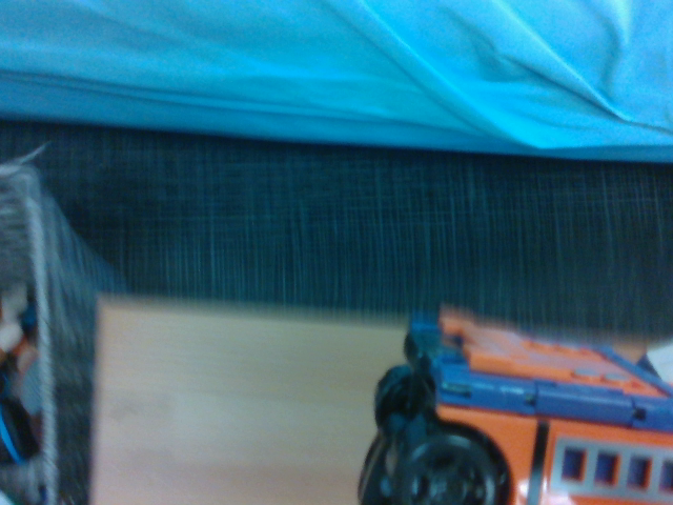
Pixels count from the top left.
Question: So how far away from us is the spot at pixel (203, 480) in this picture (inches)?
Answer: 13.7 in

Question: What's the length of the vector from the spot at pixel (203, 480) to the spot at pixel (202, 469) (inches)?
Answer: 0.2 in

Question: Need depth of the spot at pixel (259, 423) from the camera. Answer in inches.
Answer: 14.0 in

Question: At what distance from the camera does the spot at pixel (129, 438) appear (inches)?
Answer: 13.8 in

